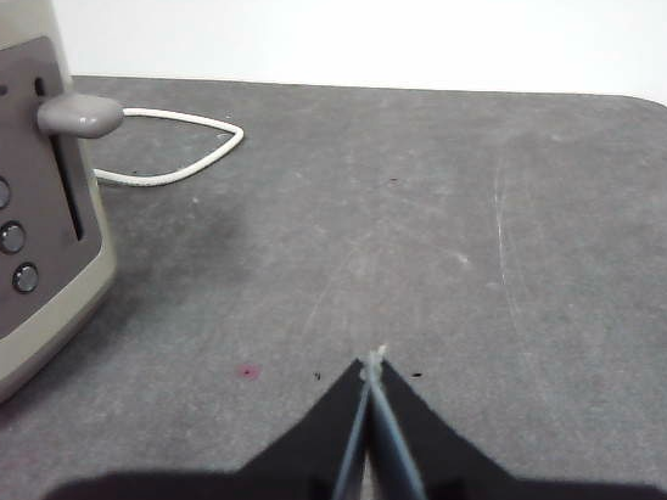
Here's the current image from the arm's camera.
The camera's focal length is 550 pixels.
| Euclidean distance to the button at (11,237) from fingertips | 184 millimetres |
